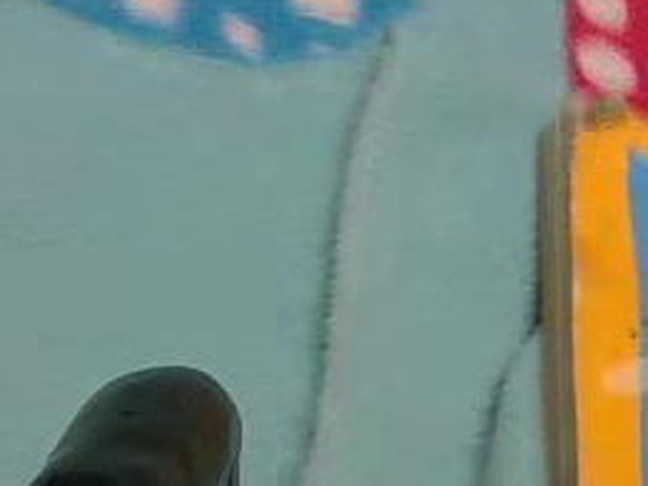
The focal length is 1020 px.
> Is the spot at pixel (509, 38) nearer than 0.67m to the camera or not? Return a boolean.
true
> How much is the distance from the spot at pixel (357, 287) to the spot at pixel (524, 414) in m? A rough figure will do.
0.04
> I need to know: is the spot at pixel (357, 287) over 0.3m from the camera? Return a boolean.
false
